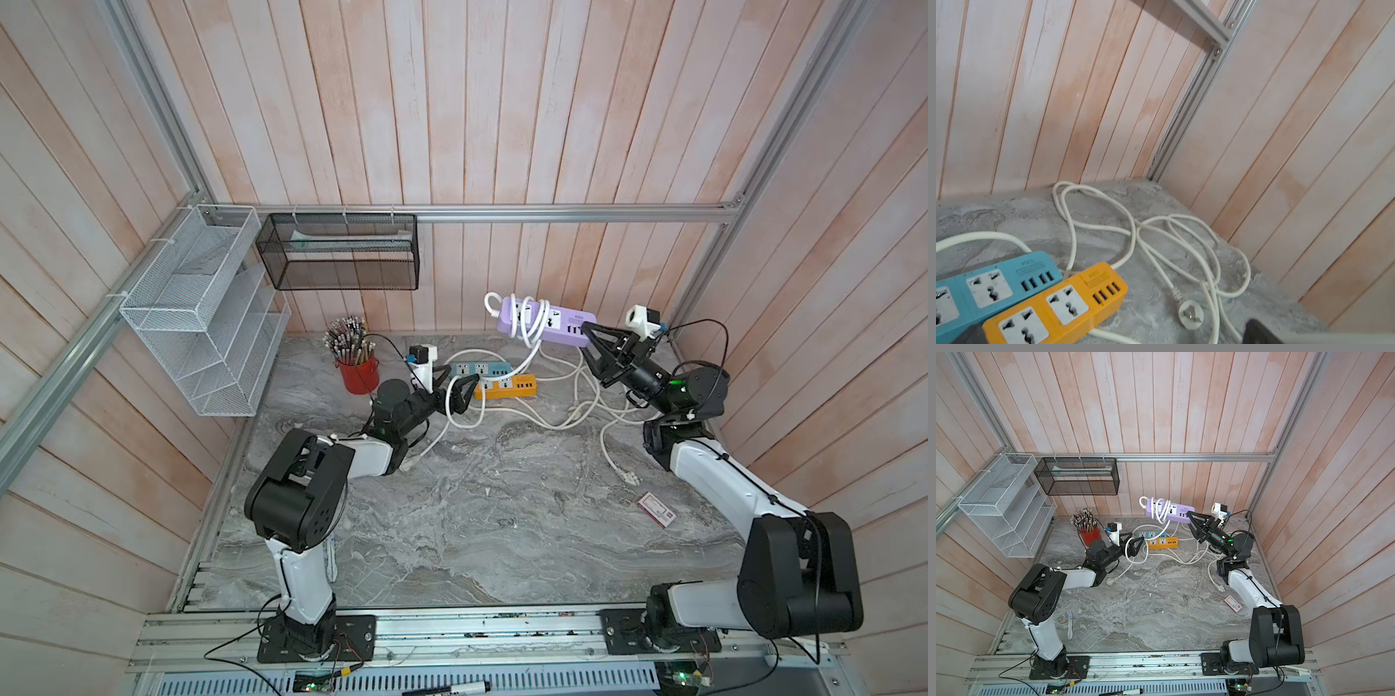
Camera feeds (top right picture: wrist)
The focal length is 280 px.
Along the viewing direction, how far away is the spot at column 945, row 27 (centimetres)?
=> 27.0 centimetres
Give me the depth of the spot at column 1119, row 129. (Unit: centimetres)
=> 60.5 centimetres
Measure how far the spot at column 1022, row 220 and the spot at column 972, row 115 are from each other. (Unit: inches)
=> 6.1 inches
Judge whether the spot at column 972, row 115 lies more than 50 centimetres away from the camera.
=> no
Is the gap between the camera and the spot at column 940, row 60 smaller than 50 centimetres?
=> yes
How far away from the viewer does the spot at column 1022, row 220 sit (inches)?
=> 14.8 inches
